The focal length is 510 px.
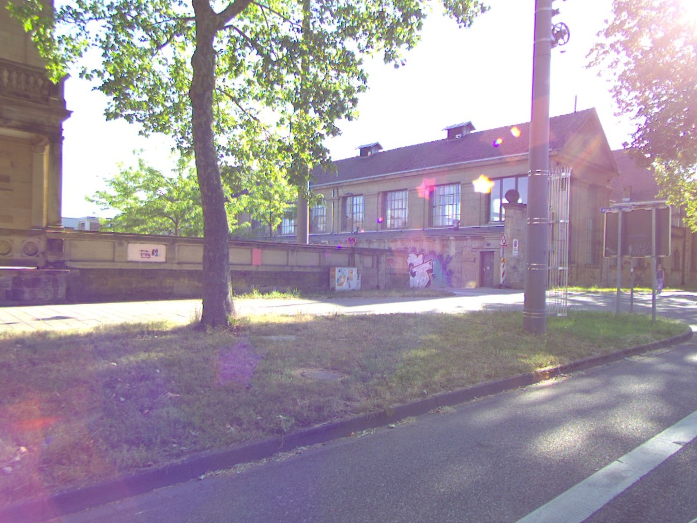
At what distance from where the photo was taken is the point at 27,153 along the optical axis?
12970mm

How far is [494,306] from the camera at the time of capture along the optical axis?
15.6 m

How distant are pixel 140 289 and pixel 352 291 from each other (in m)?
7.19

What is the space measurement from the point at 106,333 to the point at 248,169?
6293 millimetres

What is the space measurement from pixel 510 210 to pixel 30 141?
2352 cm

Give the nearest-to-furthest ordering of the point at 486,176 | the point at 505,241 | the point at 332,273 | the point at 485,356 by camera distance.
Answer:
the point at 485,356, the point at 332,273, the point at 505,241, the point at 486,176

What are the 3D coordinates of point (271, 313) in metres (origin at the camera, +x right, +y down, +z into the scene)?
(-1.69, 1.09, 11.05)

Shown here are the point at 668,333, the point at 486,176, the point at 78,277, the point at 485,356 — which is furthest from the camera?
the point at 486,176

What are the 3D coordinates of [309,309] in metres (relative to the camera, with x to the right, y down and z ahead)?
(-0.87, 1.02, 11.38)

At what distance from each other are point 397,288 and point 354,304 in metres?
5.69

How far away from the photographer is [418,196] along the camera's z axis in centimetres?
3857

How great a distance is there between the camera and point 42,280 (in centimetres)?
1161

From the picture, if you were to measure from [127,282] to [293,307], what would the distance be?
462 centimetres

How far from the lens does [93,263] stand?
1270cm

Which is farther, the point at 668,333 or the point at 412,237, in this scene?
the point at 412,237

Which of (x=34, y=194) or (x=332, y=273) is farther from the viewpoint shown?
(x=332, y=273)

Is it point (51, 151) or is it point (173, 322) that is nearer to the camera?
point (173, 322)

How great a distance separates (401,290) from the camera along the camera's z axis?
18.5m

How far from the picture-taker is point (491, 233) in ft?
97.9

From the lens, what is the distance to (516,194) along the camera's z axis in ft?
94.8

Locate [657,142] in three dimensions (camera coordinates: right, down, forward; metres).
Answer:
(16.37, -6.10, 29.54)

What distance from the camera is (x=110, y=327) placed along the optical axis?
8220 mm

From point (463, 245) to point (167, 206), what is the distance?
58.3 feet
